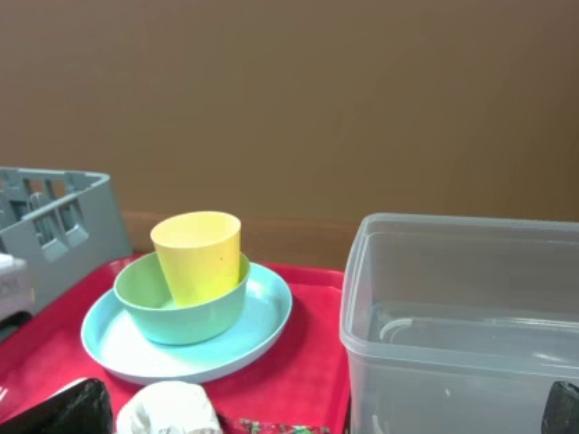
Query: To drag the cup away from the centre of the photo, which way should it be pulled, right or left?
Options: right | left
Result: left
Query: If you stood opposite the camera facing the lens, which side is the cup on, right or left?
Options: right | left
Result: right
